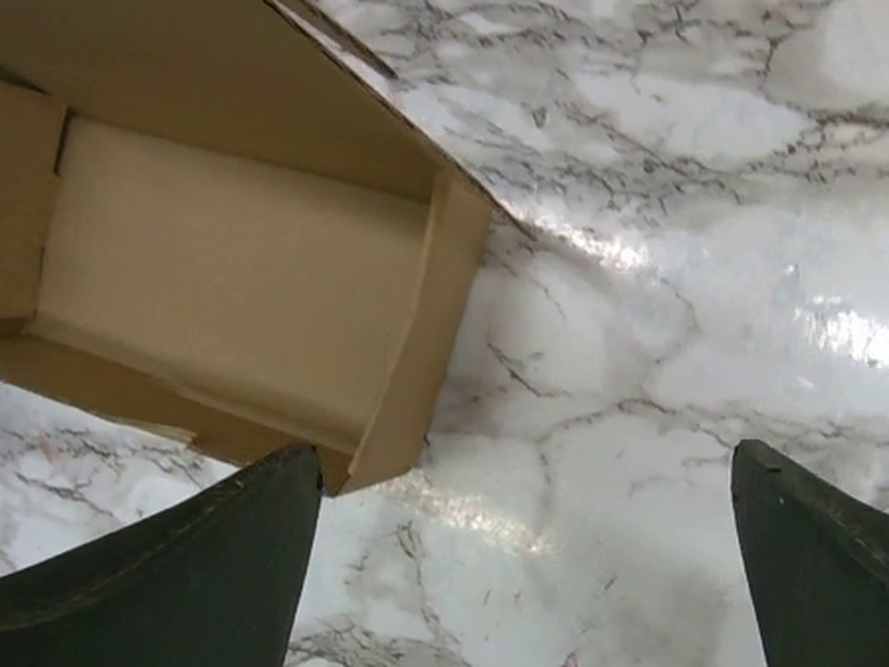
How far is the cardboard at (185, 234) from the end of the gripper fingers? -> 20.4 centimetres
